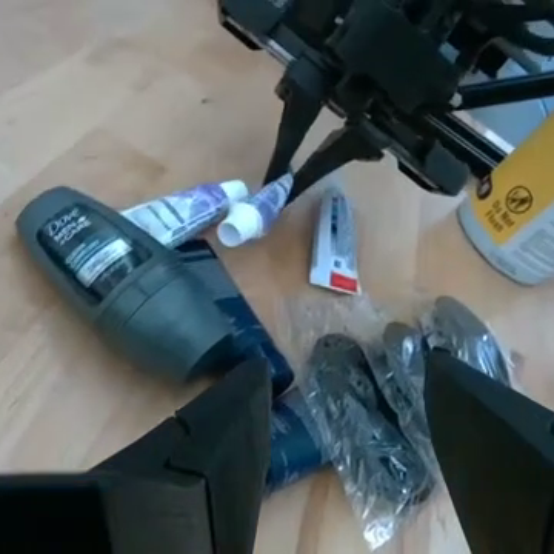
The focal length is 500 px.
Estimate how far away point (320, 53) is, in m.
0.283
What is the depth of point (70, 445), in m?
0.186
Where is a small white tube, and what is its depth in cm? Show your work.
Pixel: (174, 217)
Opposite edges: (181, 190), (195, 234)
Apparent span = sqrt((195 - 181)^2 + (234 - 190)^2) = 46 px
Actual span ≈ 2.6 cm
Distance = focal length * actual span / apparent span = 500 * 2.6 / 46 = 28.3 cm
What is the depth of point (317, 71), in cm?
28.4
